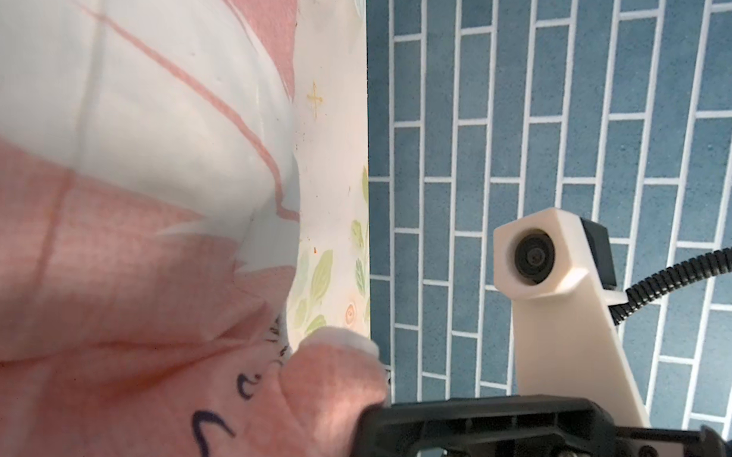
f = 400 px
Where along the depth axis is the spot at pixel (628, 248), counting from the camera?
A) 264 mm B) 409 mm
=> B) 409 mm
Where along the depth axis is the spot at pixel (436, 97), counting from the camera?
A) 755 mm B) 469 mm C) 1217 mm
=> B) 469 mm
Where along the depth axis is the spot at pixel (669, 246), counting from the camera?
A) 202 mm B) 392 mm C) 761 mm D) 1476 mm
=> B) 392 mm
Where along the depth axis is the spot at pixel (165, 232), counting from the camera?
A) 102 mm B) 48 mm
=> A) 102 mm
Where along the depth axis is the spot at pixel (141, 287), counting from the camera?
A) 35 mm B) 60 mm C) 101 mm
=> C) 101 mm
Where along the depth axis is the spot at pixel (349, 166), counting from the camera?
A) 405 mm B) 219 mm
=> A) 405 mm
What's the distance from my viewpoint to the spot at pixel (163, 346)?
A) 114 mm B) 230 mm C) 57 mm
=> A) 114 mm
